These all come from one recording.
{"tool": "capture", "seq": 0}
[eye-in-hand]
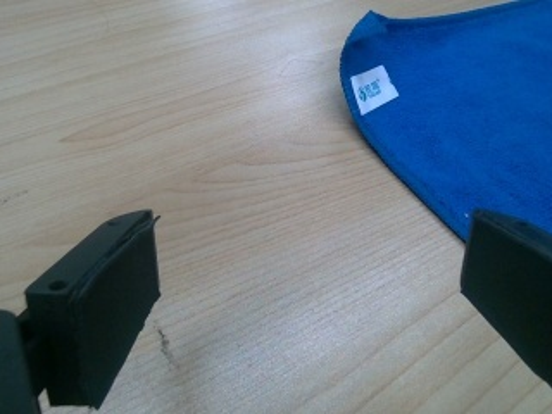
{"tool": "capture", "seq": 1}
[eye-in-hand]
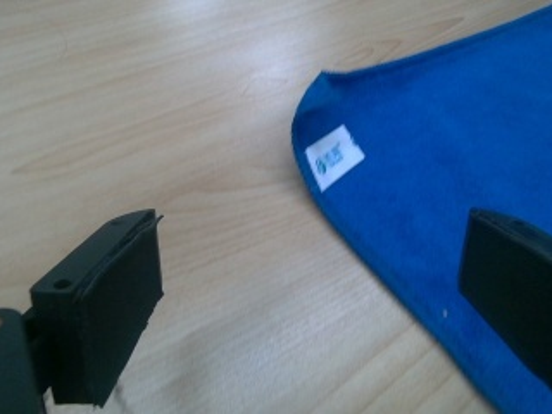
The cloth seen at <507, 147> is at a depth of 20.8 cm.
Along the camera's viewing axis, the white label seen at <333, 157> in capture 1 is 19.3 cm out.
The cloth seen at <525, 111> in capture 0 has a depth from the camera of 21.7 cm.
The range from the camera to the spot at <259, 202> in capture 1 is 17.6 cm.
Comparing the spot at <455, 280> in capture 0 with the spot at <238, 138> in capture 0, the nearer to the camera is the spot at <455, 280> in capture 0.
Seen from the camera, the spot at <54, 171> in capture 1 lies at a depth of 17.8 cm.
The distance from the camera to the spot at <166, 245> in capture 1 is 15.9 cm.
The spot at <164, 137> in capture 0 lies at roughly 19.0 cm from the camera.
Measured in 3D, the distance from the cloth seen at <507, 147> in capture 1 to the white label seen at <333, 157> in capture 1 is 10.0 cm.
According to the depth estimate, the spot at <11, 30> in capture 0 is 23.9 cm from the camera.
